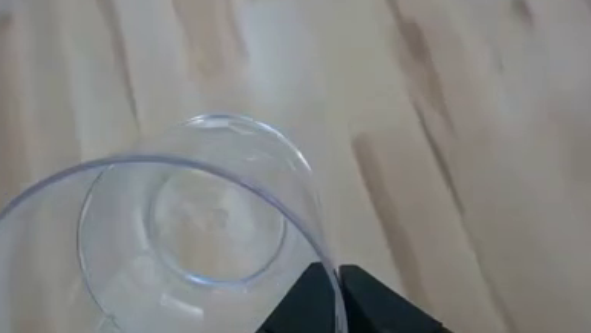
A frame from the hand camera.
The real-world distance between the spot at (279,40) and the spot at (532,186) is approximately nineteen centimetres.
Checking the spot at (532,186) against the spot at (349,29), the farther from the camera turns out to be the spot at (349,29).
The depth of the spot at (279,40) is thirty-five centimetres.
